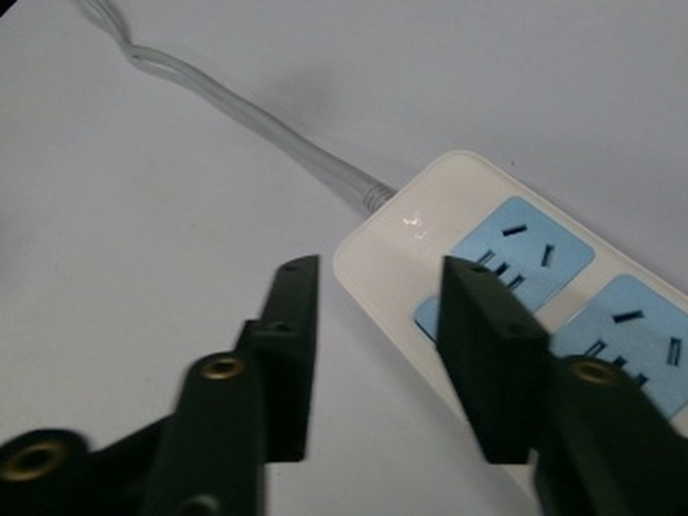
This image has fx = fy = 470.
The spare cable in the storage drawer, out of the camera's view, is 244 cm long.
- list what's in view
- A white power strip with blue socket panels, its grey cord, a white surface and the black gripper fingers.
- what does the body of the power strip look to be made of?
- It looks like it's made of hard plastic.
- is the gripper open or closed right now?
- The gripper is open, with a clear gap between its fingers.
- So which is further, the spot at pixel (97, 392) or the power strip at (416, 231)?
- The spot at pixel (97, 392).
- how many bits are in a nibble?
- Four bits
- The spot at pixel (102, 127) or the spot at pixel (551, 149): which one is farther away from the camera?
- The spot at pixel (102, 127).
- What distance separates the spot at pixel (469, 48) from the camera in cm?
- 23.3 cm.
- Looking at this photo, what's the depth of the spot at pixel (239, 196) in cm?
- 24.4 cm.
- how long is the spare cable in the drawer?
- The spare cable in the drawer is 244 cm long.
